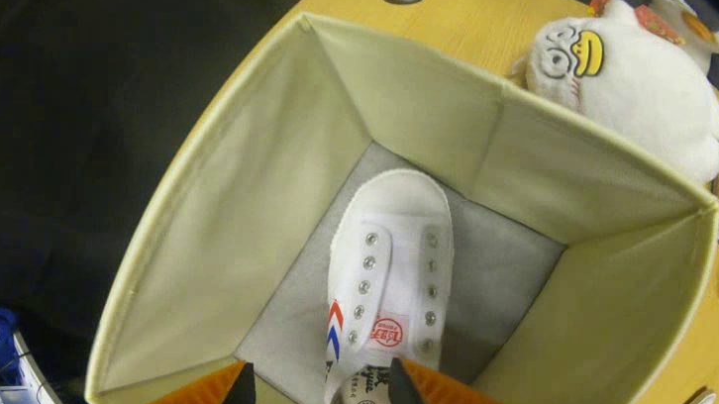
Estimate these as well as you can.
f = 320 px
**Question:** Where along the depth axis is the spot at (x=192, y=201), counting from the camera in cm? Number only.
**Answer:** 13.5

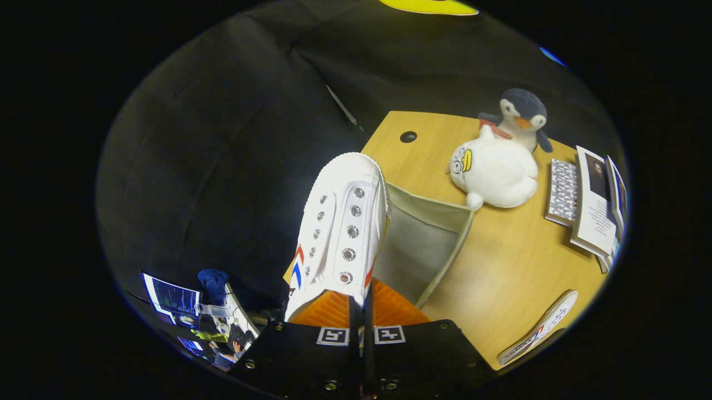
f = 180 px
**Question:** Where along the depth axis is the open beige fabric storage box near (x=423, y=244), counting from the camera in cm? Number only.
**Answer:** 37.0

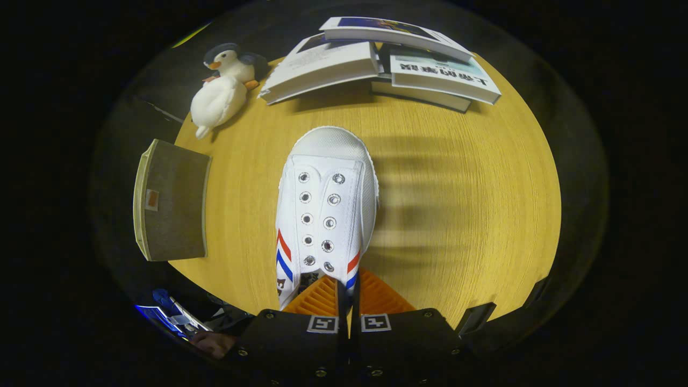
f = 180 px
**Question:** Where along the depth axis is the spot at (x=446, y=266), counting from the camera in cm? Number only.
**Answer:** 19.0

